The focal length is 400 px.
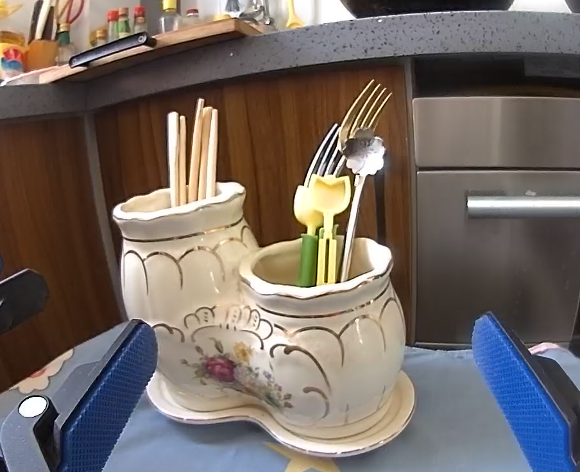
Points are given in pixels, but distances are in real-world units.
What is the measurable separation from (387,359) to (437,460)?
3.08 inches

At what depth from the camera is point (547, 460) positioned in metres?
0.060

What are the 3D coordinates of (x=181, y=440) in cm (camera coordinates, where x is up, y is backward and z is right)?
(-13.7, -23.3, -7.4)

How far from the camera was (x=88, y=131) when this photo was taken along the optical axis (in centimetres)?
55.4

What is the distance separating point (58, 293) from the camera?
0.519 metres

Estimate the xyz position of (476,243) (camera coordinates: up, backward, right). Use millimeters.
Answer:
(-10, -400, 204)

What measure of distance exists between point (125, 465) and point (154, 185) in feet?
1.338

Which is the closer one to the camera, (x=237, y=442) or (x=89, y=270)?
(x=237, y=442)

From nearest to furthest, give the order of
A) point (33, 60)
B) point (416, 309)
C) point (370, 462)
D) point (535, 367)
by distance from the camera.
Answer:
point (535, 367), point (370, 462), point (416, 309), point (33, 60)

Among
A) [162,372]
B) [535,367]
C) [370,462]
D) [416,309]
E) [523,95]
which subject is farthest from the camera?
[416,309]

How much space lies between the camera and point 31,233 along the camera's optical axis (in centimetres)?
47.4

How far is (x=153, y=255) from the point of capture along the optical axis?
0.206m

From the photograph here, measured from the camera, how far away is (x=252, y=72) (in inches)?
16.05

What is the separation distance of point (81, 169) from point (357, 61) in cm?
44.6

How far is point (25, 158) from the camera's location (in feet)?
1.496

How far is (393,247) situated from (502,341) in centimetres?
35.1

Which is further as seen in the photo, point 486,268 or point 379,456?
point 486,268

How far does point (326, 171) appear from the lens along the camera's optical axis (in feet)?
0.821

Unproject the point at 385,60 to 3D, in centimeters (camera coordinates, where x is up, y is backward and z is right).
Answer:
(17.6, -36.0, 9.5)

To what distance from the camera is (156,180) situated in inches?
21.15

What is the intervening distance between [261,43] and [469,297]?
0.370 metres

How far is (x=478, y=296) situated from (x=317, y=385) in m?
0.309

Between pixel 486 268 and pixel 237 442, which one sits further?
pixel 486 268
